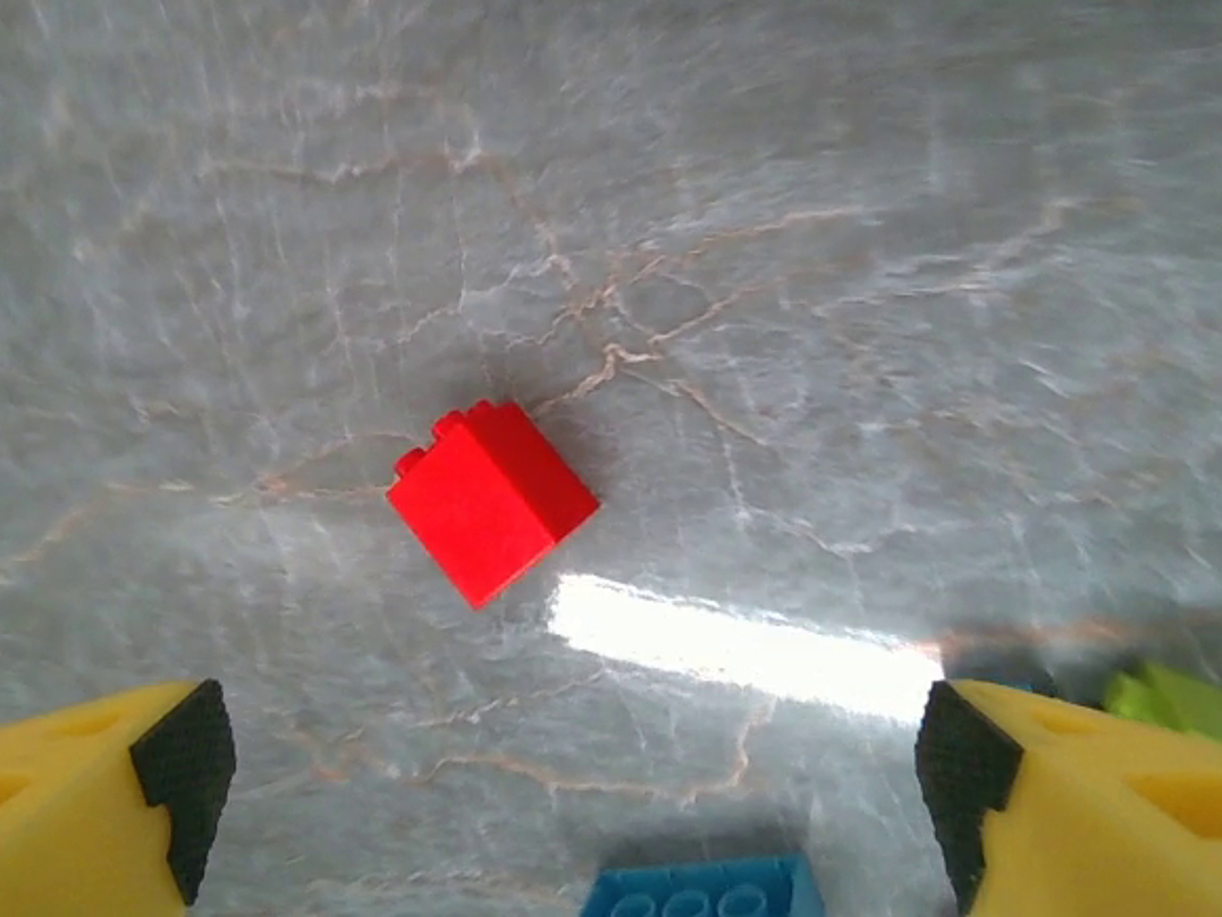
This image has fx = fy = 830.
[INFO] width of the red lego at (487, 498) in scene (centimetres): 4.2
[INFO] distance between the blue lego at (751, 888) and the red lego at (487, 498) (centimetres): 12.7
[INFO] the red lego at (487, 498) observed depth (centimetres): 20.3
